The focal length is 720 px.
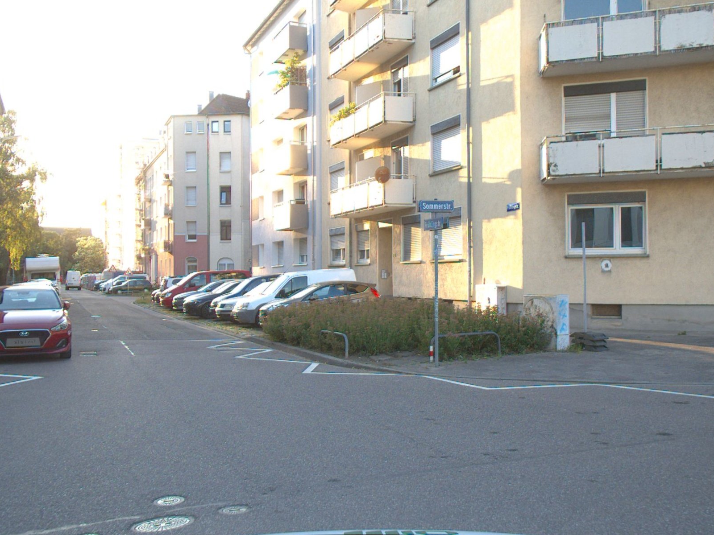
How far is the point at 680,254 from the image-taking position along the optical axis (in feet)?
60.7

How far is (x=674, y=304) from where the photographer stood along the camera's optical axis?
18594mm

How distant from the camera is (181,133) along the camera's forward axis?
75.2 m

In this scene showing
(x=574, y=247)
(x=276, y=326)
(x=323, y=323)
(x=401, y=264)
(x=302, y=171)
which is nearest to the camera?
(x=323, y=323)

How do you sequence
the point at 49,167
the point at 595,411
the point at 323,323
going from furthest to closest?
the point at 49,167
the point at 323,323
the point at 595,411

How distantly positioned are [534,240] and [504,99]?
403 centimetres

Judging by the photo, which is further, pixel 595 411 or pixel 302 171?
pixel 302 171

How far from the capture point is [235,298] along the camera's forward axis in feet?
84.5

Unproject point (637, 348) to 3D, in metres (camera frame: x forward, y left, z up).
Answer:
(14.58, -5.70, -1.57)

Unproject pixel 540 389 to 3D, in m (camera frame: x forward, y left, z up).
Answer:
(10.14, -2.59, -1.64)

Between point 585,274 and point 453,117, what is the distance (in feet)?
22.9

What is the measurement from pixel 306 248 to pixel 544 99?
19.6 m

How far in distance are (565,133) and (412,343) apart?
10.5 meters

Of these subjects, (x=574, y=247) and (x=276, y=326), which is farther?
(x=574, y=247)

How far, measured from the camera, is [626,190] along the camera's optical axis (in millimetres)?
18960

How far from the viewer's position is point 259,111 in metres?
44.3

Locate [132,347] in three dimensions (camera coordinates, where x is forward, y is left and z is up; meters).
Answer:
(17.21, 5.35, -1.81)

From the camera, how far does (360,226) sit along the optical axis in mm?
30390

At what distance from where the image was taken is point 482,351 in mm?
14455

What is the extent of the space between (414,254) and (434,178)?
3.03 metres

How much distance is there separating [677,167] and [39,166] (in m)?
64.9

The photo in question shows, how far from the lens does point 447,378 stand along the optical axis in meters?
11.5

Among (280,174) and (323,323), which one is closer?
(323,323)
